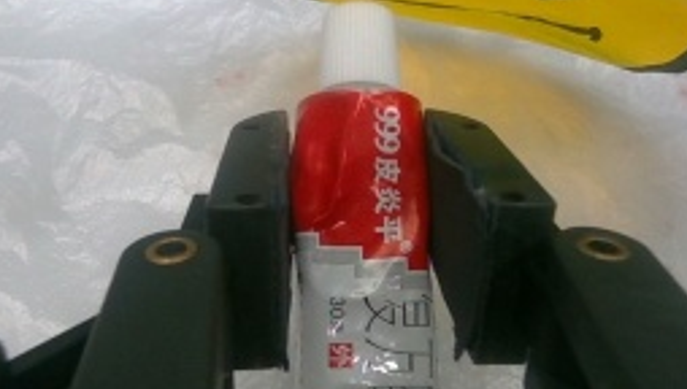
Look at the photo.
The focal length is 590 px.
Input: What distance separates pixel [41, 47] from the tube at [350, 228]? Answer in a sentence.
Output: The distance of pixel [41, 47] from the tube at [350, 228] is about 0.126 m.
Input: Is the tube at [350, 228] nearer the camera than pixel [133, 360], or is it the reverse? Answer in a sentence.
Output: Of the tube at [350, 228] and pixel [133, 360], nearest the camera position is pixel [133, 360].
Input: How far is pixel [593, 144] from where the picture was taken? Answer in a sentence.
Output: The z-distance from the camera to pixel [593, 144] is 0.165 m.
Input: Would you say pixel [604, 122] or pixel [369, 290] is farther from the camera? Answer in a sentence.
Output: Of the pair pixel [604, 122] and pixel [369, 290], the one farther out is pixel [604, 122].
